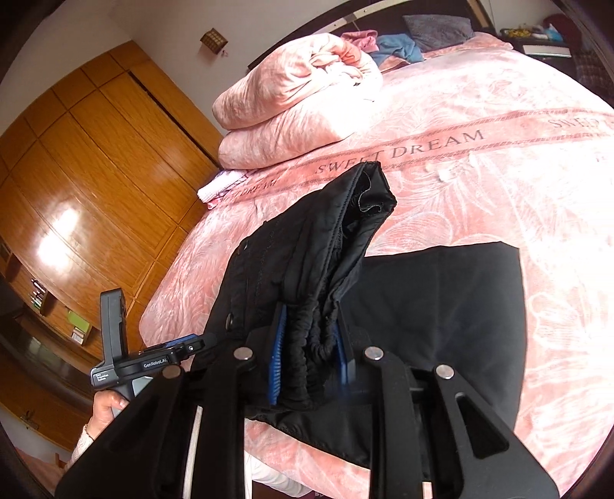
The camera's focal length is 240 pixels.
depth from camera for the point at (207,294) -> It's about 53.2 centimeters away.
So how far away from us is the point at (223,179) in this picture? -> It's roughly 97.7 centimeters from the lens.
please estimate depth for the point at (132,179) -> 154.4 centimeters from the camera.
what is the distance from camera to the point at (153,206) minus the distance to the point at (375,243) -> 138.7 centimeters behind.
What's the camera's distance to the point at (118,220)? -> Depth: 144.8 centimeters.
Along the viewing direction, how far away is the point at (298,276)? -> The point at (298,276) sits about 12.4 centimeters away.
Using depth, how far is the point at (223,179) from the point at (298,276)? -> approx 99.4 centimeters
